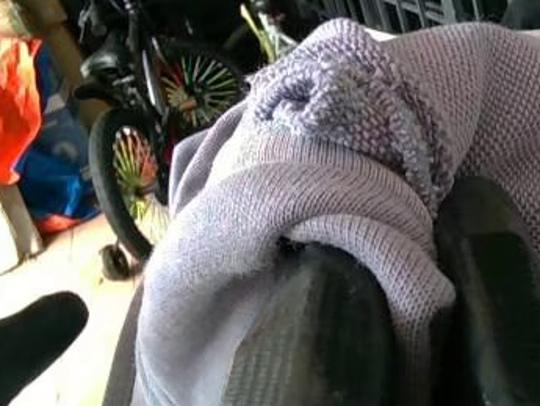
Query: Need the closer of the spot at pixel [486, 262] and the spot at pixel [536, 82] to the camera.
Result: The spot at pixel [486, 262]
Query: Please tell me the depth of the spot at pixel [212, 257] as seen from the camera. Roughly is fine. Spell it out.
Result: Eight centimetres
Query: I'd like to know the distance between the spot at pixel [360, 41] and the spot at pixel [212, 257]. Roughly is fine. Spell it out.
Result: Three centimetres
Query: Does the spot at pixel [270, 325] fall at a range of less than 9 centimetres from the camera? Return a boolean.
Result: True
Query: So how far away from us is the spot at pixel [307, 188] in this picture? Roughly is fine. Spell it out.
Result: Seven centimetres
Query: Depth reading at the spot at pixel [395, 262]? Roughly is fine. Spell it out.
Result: Seven centimetres
